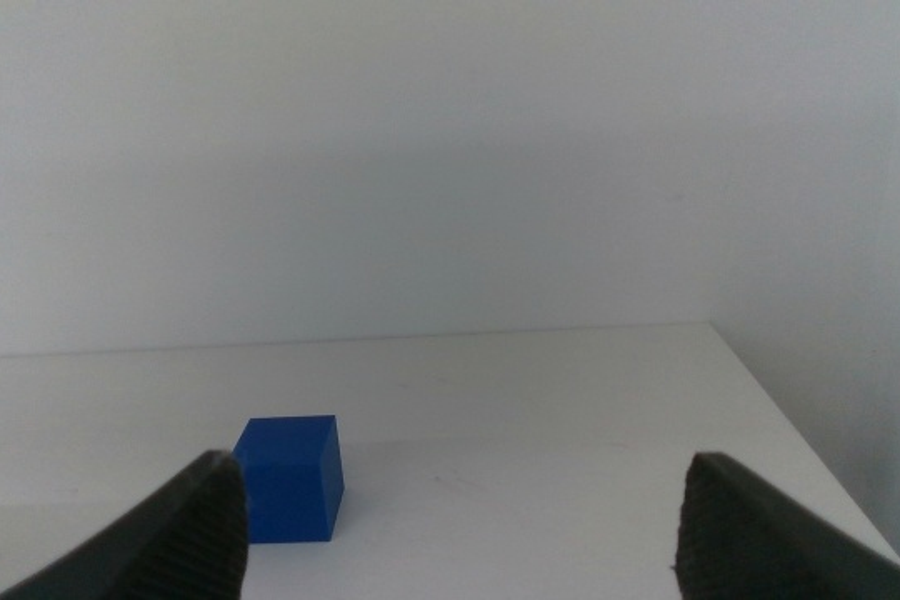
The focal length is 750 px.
[request] My fingers vs the blue cube: how far apart, left to right (metres)?
[reply] Left by 0.075 m
[request] how far ahead of the gripper tips is the blue cube along its axis
Report lengths in metres.
[reply] About 0.238 m
